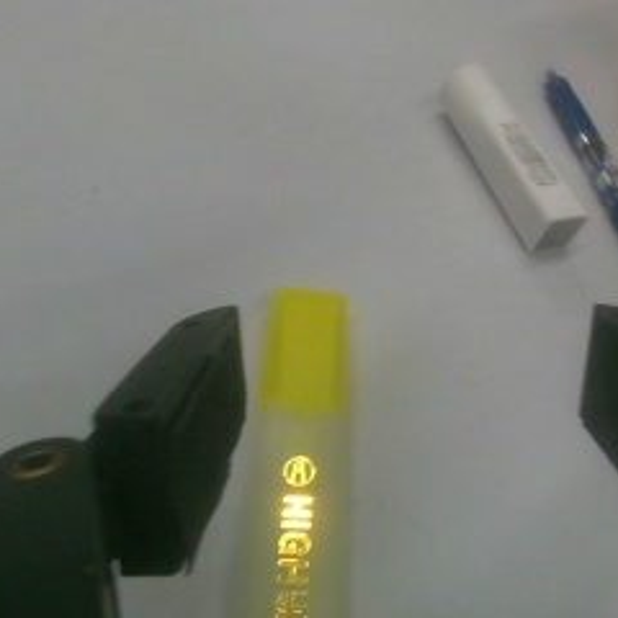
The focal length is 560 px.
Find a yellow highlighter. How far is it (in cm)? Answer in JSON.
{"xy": [294, 544], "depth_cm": 13.0}
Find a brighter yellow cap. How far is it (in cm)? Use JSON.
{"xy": [305, 364], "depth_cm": 15.5}
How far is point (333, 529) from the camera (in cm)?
13.6
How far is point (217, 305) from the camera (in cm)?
17.5
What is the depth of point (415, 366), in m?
0.17
